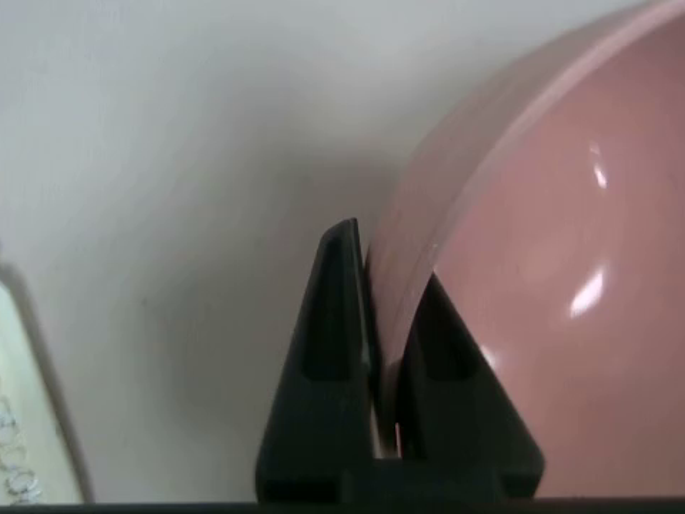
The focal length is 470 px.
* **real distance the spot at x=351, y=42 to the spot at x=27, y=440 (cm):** 18
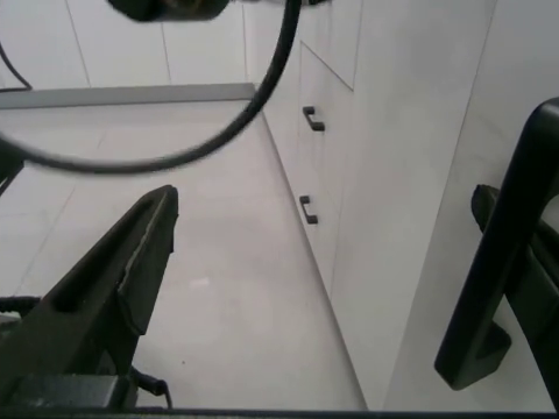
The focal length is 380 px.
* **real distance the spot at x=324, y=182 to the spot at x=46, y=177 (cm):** 118
